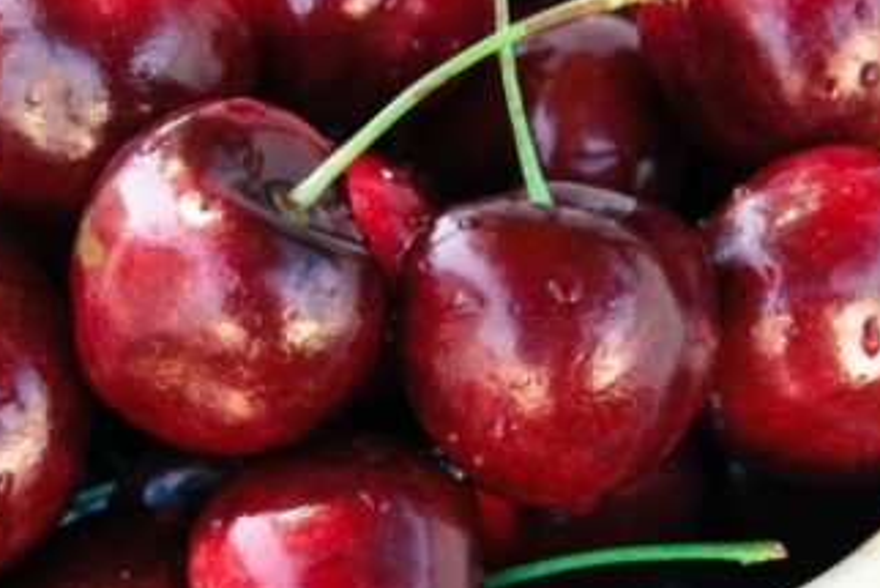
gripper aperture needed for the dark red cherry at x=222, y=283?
1 in.

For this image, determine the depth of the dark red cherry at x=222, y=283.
12 in.

